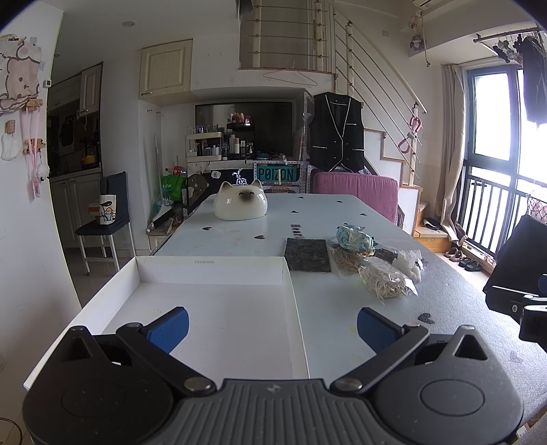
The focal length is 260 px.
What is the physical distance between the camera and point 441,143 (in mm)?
2367

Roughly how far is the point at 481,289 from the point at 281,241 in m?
2.172

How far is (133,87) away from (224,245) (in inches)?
80.79

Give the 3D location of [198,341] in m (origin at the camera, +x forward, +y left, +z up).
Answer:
(0.297, 0.093, -0.114)

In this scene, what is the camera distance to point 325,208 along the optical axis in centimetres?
94.9

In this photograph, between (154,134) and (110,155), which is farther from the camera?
(154,134)

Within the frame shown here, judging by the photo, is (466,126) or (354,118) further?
(466,126)

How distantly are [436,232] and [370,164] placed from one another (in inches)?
44.58

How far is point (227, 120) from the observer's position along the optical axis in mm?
2045

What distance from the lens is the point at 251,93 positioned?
6.542ft

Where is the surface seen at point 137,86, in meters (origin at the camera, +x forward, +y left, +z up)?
(1.641, 1.162, 1.406)

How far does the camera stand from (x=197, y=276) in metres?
0.427

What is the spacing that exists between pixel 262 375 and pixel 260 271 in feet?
0.656

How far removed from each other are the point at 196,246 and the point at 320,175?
1.540m

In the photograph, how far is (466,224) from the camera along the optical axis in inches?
92.70

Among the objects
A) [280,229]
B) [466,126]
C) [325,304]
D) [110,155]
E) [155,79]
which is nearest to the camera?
[325,304]

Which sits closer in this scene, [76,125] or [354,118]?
[354,118]

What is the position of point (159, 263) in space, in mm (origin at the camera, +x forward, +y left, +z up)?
(418, 198, -23)

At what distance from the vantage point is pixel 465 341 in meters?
0.072

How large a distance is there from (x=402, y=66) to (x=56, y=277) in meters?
3.629

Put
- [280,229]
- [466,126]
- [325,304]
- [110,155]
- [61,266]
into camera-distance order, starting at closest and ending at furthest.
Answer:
[325,304]
[280,229]
[61,266]
[110,155]
[466,126]

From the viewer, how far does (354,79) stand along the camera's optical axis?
1.752 m

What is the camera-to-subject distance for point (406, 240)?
2.157 ft
